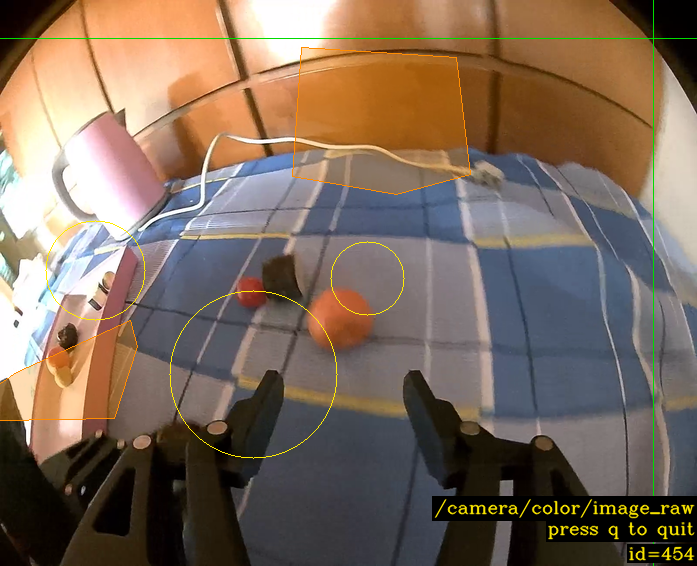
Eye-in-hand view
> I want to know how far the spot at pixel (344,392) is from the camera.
159 millimetres
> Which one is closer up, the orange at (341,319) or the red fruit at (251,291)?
the orange
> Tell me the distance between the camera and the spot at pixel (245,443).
66 millimetres
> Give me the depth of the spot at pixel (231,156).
427 millimetres
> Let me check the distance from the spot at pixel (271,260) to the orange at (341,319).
80 millimetres
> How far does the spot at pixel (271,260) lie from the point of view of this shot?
198 millimetres
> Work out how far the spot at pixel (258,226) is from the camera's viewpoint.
282 millimetres
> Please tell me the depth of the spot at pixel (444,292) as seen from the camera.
193 millimetres
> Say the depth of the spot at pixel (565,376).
133 millimetres
